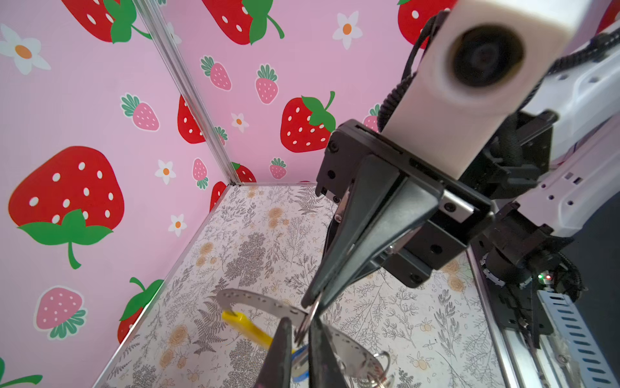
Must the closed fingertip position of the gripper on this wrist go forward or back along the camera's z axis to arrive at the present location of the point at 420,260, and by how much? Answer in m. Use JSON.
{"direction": "forward", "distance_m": 0.052}

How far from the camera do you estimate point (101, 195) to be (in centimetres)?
47.1

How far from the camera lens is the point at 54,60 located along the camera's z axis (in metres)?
0.397

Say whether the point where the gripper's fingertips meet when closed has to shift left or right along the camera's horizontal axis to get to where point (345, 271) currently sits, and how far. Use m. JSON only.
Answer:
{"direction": "right", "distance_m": 0.021}

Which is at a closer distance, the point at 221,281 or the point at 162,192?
the point at 221,281

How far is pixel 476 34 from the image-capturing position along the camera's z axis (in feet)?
0.248

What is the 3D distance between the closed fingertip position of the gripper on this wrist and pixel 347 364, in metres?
0.058

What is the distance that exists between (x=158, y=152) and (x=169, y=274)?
0.320m

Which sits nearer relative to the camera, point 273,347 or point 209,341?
point 273,347

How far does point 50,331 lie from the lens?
15.64 inches

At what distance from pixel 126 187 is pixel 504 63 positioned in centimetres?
66.0

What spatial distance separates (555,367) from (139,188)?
0.856 metres

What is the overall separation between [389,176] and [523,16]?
2.61 inches

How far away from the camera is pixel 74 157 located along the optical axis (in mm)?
428

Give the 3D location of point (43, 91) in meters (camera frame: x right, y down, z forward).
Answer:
(-0.459, -0.190, 0.387)

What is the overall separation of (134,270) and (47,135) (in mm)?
308

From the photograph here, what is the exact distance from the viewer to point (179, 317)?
0.503m

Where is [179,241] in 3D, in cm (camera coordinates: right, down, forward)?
(-36.8, 10.5, 65.7)

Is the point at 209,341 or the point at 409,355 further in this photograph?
the point at 209,341

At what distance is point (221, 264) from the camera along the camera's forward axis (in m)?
0.583

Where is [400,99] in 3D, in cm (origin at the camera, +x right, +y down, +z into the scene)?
(5.6, -5.4, 12.1)

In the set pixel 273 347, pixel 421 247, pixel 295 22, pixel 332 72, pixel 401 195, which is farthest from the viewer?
pixel 332 72

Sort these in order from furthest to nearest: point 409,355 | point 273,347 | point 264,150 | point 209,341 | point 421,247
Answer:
point 264,150 > point 209,341 > point 409,355 > point 421,247 > point 273,347

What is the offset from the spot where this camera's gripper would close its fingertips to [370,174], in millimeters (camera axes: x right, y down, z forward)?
(38, -65, 22)

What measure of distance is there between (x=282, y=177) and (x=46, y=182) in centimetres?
58.6

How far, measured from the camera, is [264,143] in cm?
74.2

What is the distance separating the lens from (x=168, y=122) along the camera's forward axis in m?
0.619
